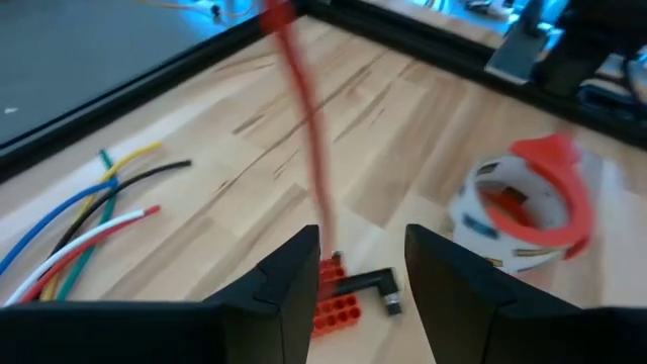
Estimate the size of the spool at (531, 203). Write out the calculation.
Real size: about 9.5 cm
Edge pixels: (454, 222), (586, 191)
Size in the image = sqrt((586 - 454)^2 + (222 - 191)^2) = 136 px
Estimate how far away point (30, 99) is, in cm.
151.2
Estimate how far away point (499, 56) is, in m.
0.430
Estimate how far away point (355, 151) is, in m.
0.323
